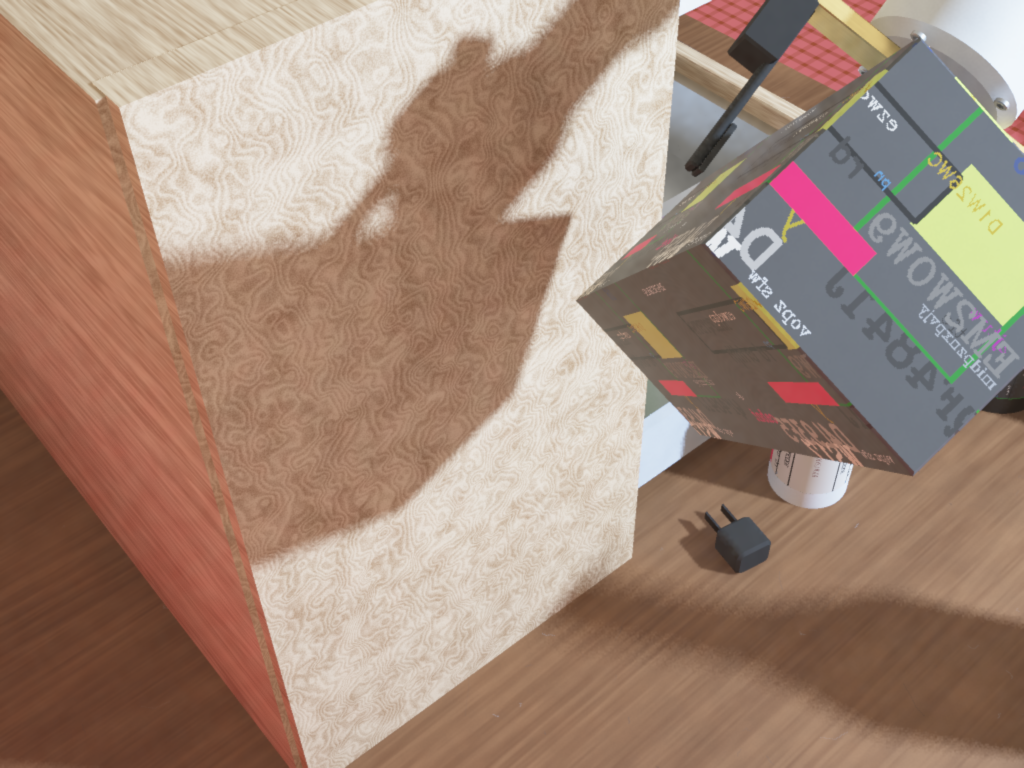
Q: Along the viewing direction, how far away is the box seen at x=838, y=277, in cm? Answer in a sentence.
A: The box seen at x=838, y=277 appears at a camera distance of 29.9 cm.
Q: Depth-wise, which is further back, the spot at pixel x=382, y=306 or the spot at pixel x=861, y=34? Answer in a sentence.
A: Comparing how far the spot at pixel x=382, y=306 and the spot at pixel x=861, y=34 are from the camera, the farther is the spot at pixel x=382, y=306.
Q: Could you figure out which of the plug seen at x=740, y=541 and the spot at pixel x=190, y=449 is farther away? Answer in a sentence.
A: Comparing the spot at pixel x=190, y=449 and the plug seen at x=740, y=541, the more distant object is the plug seen at x=740, y=541.
Q: Work out whether the spot at pixel x=455, y=678 or the spot at pixel x=251, y=633 is the more distant one. Answer in a sentence.
A: When the spot at pixel x=455, y=678 and the spot at pixel x=251, y=633 are compared by camera distance, the farther is the spot at pixel x=455, y=678.
Q: From the camera, how far is the spot at pixel x=953, y=715, in cm? Answer in a sentence.
A: The depth at the spot at pixel x=953, y=715 is 71.1 cm.
